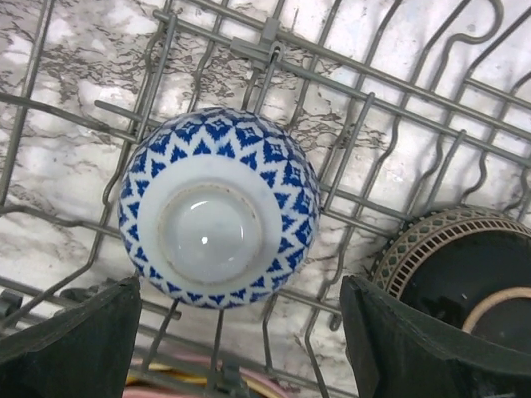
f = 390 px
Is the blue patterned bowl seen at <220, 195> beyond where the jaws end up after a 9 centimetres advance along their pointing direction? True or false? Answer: false
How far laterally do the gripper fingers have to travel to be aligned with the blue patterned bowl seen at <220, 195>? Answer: 0.4 inches to the left
